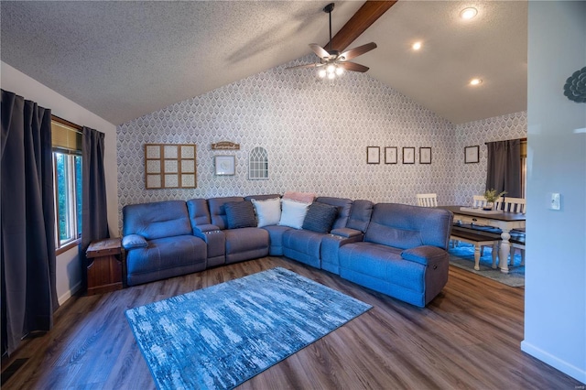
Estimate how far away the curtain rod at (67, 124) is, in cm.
295.5
